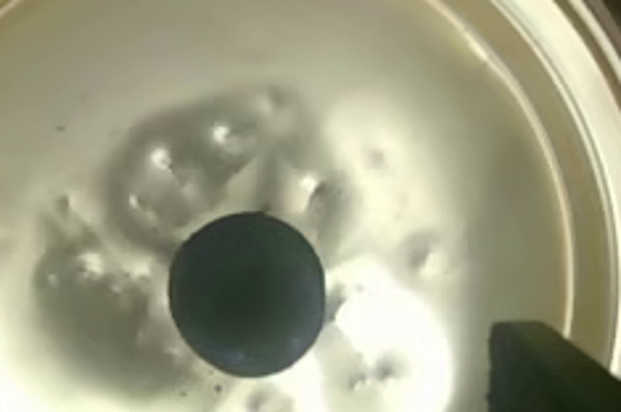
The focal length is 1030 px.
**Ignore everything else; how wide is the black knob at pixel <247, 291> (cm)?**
roughly 2.5 cm

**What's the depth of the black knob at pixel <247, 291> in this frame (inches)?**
roughly 6.4 in

